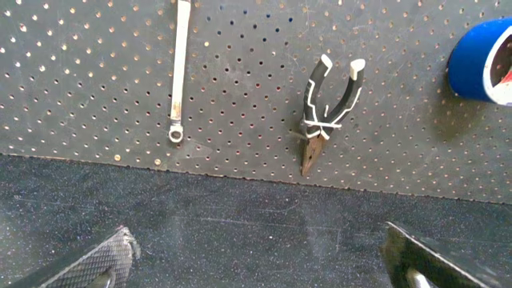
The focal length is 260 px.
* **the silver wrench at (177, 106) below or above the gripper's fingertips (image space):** above
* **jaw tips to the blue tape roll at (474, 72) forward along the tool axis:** 24 cm
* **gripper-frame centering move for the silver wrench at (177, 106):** left: 11 cm, then down: 3 cm
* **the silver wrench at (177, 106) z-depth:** 33 cm
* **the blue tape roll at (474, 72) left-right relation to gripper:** right
